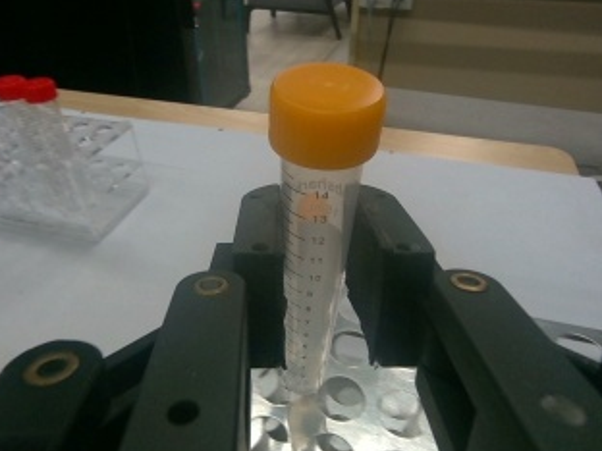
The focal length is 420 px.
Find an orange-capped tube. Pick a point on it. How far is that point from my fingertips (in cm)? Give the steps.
Where the fingertips would meet: at (318, 249), depth ≈ 11.2 cm
Orange-capped tube: at (327, 99), depth ≈ 6.7 cm
Forward = object depth - fingertip depth = 6.7 - 11.2 = -4.5 cm
Right of the fingertips ≈ -0.2 cm
Down from the fingertips ≈ -2.7 cm
Total distance = √(forward² + right² + down²) = √((-4.5)² + (-0.2)² + (-2.7)²) = 5.3 cm
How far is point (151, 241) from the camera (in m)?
0.345
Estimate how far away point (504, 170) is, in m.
0.422
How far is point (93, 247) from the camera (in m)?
0.341
